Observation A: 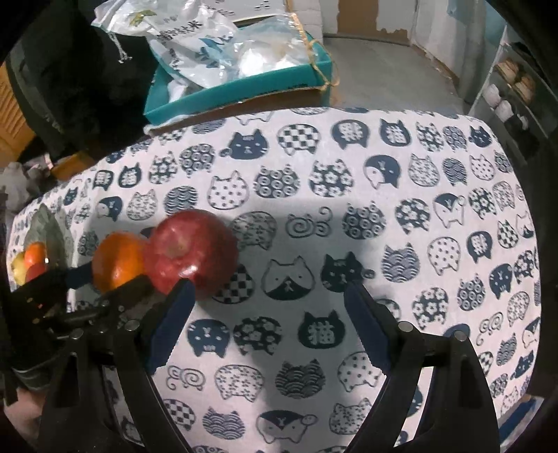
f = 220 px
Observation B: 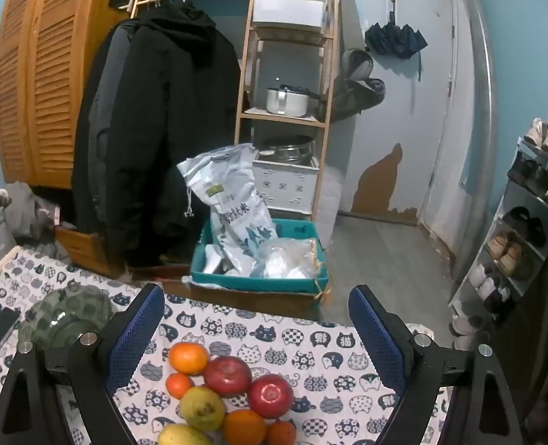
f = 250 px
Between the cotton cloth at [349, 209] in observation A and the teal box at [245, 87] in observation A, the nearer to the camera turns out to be the cotton cloth.
